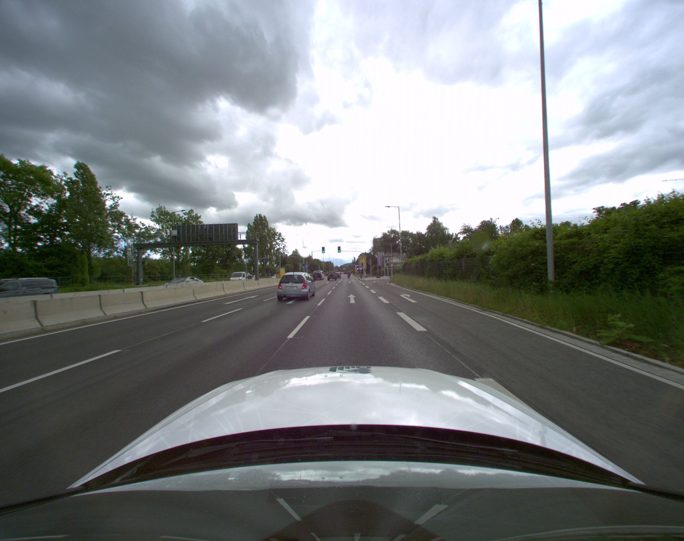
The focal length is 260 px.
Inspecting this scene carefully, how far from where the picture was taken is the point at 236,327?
712 centimetres

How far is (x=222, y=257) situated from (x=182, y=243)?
1489 inches

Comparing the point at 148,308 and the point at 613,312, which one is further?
the point at 148,308

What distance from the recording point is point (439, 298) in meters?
14.1

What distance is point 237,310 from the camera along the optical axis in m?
10.5

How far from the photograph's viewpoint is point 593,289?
25.1 feet

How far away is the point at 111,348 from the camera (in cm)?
525

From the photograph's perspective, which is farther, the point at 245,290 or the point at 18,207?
the point at 18,207

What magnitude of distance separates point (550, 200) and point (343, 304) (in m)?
8.96

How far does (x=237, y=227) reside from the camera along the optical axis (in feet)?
112

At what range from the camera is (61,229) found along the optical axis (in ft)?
97.1

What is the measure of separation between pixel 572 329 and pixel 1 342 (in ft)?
44.3

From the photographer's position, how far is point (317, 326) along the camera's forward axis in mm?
7220

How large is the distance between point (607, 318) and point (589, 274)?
3668mm

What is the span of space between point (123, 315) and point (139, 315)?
0.45m

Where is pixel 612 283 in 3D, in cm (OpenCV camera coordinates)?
(770, 42, 741)

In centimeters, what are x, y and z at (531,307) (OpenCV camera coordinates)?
(600, 125, 831)

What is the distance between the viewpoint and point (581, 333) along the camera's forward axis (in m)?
6.08

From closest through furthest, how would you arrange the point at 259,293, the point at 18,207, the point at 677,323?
1. the point at 677,323
2. the point at 259,293
3. the point at 18,207

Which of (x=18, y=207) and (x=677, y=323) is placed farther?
(x=18, y=207)

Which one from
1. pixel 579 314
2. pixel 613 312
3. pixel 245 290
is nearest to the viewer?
pixel 613 312

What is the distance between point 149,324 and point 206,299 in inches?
267

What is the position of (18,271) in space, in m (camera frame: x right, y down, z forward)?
(-33.65, 0.28, 26.21)
